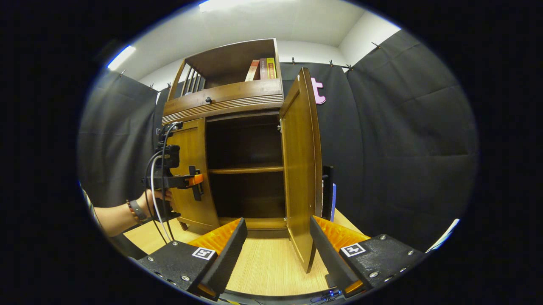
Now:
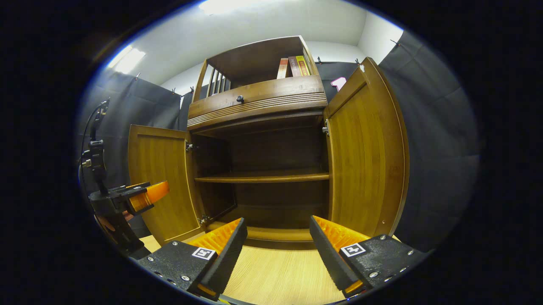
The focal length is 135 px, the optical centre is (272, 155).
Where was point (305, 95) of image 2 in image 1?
[265, 97]
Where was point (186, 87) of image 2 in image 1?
[163, 82]
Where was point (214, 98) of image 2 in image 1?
[187, 97]
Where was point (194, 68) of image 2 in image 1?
[174, 64]
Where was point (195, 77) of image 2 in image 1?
[173, 74]
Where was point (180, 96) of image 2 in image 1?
[157, 92]
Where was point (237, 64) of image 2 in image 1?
[213, 64]
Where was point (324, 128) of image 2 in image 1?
[278, 127]
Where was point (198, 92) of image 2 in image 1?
[174, 90]
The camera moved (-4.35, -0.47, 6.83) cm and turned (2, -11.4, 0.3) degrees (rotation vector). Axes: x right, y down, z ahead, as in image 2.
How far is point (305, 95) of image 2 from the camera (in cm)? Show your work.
Same point in image 1: (265, 97)
Lens distortion: too large to triangulate
Depth by eye ≈ 40.5 cm
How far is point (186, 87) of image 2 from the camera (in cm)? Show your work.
Same point in image 1: (163, 82)
Lens distortion: too large to triangulate
Depth by eye ≈ 136.4 cm
